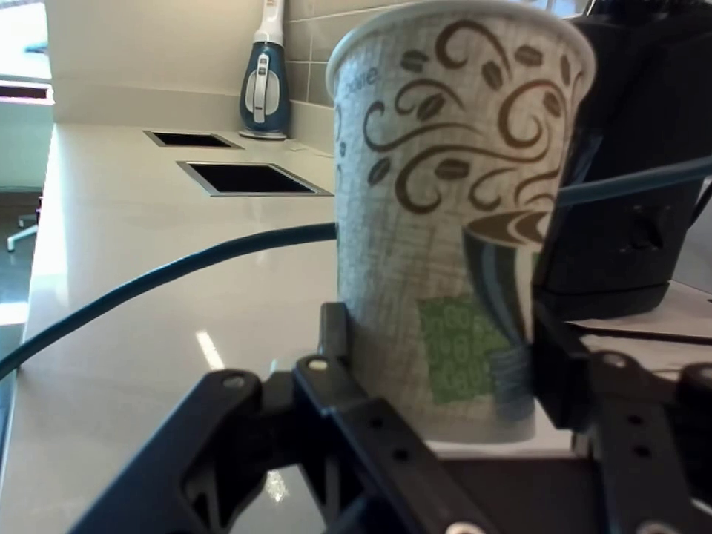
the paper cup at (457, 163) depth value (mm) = 132
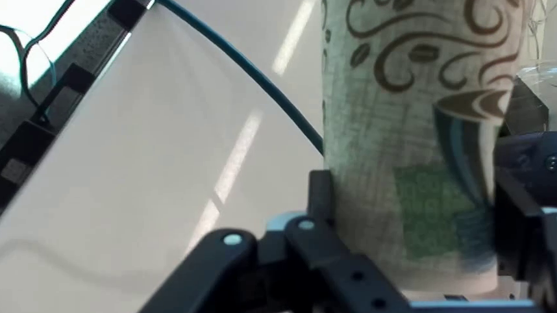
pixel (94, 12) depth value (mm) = 1253
